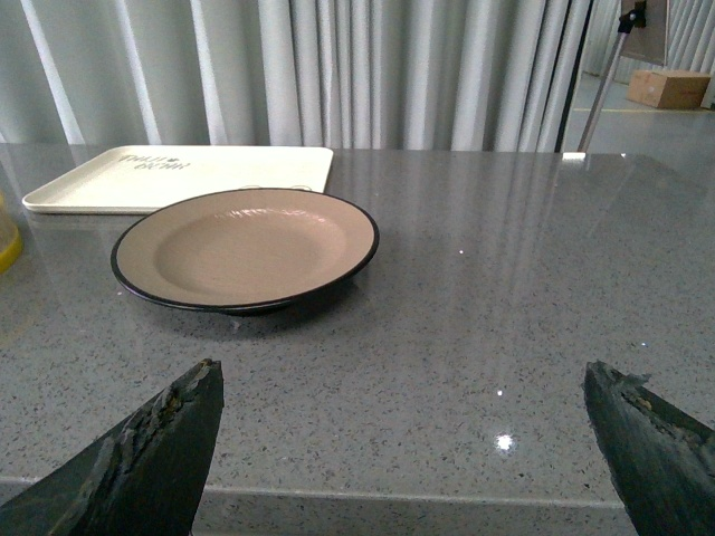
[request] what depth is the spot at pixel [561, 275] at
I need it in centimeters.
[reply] 42.6
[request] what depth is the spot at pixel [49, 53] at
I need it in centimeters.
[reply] 73.2
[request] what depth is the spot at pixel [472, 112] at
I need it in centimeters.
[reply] 77.2
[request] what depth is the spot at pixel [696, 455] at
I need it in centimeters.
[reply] 7.0
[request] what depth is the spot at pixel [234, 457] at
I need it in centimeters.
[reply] 25.1
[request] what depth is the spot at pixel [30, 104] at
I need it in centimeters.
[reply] 81.1
